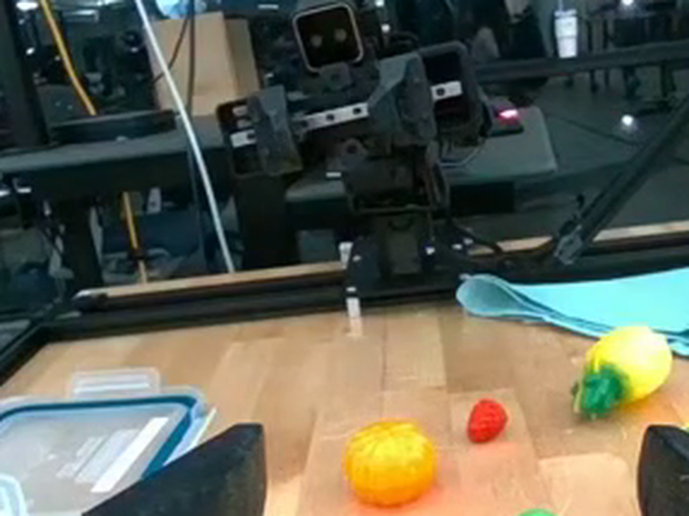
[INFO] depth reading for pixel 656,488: 9.5 cm
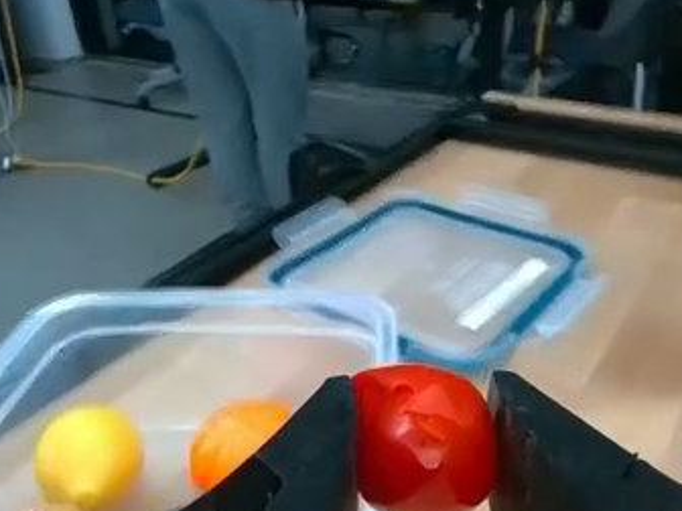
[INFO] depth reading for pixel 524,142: 64.1 cm
